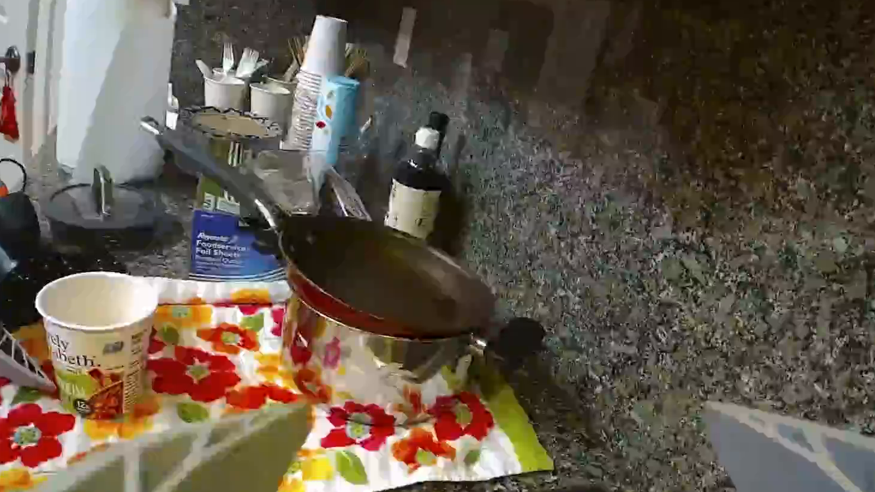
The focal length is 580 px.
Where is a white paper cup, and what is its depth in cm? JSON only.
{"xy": [115, 331], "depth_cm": 40.6}
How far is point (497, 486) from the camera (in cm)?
48.9
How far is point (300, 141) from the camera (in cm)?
105.8
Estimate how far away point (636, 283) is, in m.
0.559
